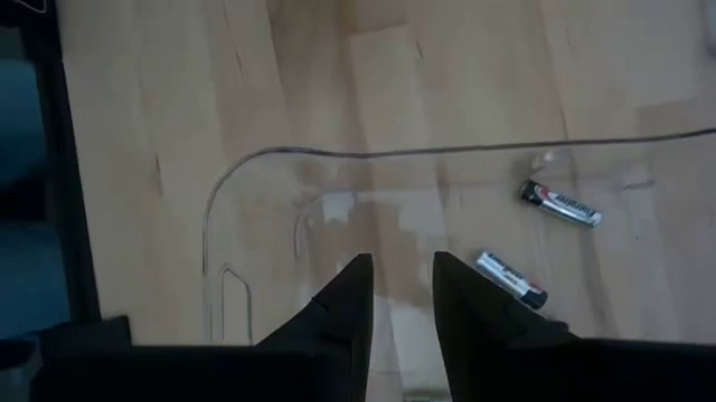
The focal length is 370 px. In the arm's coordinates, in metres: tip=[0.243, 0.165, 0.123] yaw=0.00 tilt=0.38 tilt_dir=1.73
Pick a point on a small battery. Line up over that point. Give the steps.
Small battery: pixel (493, 268)
Where the gripper would land: (391, 235)
Error right in the image ≈ 0.062 m
Error up in the image ≈ -0.019 m
Image right, in the arm's axes = (cos(yaw), sin(yaw)) = (cos(0.00), sin(0.00)) = (1.000, 0.000)
Image up, in the arm's axes = (-sin(yaw), cos(yaw)) = (0.000, 1.000)
Move = error right × image right + error up × image up = 0.062 × (1.000, 0.000) + (-0.019) × (0.000, 1.000) = (0.062, -0.019) m
New position = tip + move = (0.243, 0.165) + (0.062, -0.019) = (0.305, 0.146) m
Distance to move = √(0.062² + (-0.019)²) = 0.065 m
Lined up before moving (within 0.02 m)? 0.065 ≥ 0.02, so no
